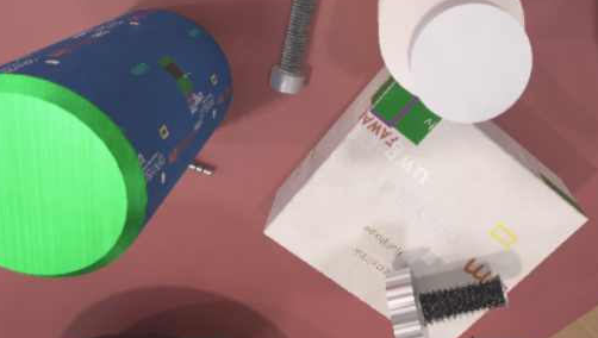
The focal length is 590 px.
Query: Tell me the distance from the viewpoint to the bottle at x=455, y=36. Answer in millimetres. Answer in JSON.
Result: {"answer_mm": 137}
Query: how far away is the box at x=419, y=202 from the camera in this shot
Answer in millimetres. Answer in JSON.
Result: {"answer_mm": 253}
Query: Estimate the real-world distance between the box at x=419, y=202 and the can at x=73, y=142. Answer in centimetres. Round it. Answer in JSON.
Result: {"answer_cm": 14}
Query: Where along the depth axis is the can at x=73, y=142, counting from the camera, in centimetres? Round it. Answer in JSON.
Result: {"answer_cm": 17}
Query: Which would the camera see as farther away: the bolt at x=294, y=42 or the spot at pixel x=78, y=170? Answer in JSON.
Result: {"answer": "bolt at x=294, y=42"}
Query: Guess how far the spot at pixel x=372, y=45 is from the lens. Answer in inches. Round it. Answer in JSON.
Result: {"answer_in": 11}
